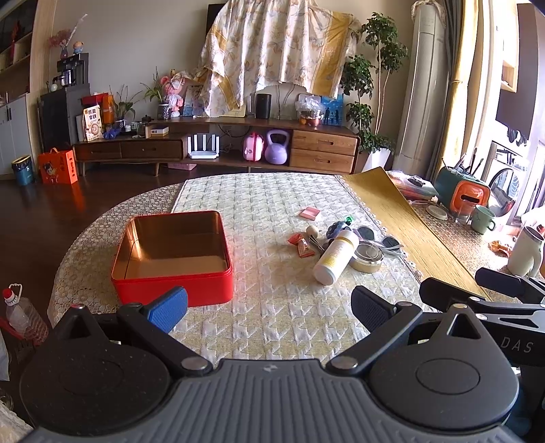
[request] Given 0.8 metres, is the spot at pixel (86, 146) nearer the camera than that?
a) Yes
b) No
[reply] b)
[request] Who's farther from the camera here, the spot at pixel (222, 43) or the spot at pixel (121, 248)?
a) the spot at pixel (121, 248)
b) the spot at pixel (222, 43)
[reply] b)
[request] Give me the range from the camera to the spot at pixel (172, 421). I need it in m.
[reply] 0.04 metres.
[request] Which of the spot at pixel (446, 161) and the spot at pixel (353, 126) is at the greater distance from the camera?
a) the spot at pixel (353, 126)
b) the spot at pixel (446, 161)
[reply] a)
